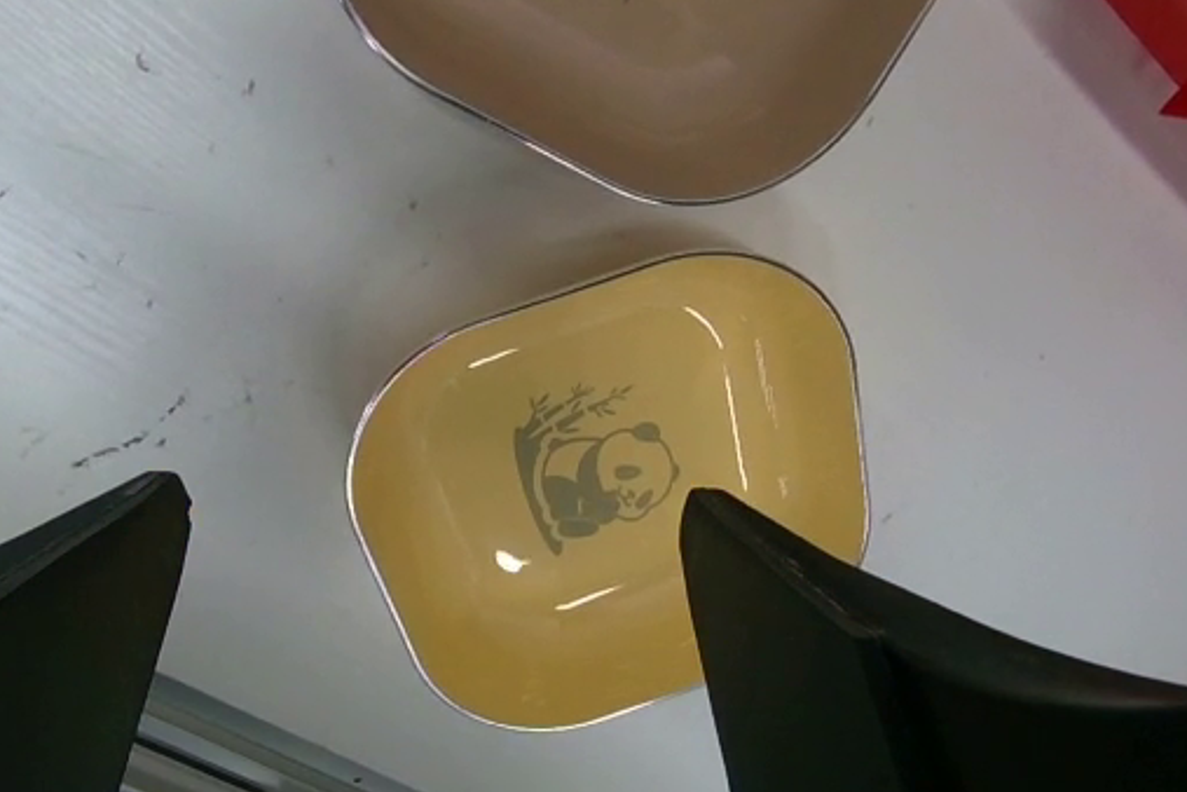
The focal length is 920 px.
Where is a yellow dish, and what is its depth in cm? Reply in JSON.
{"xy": [530, 455], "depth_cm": 28.5}
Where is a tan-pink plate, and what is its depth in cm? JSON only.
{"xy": [677, 5], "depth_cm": 23.6}
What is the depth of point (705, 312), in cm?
26.8
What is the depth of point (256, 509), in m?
0.28
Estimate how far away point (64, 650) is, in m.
0.11
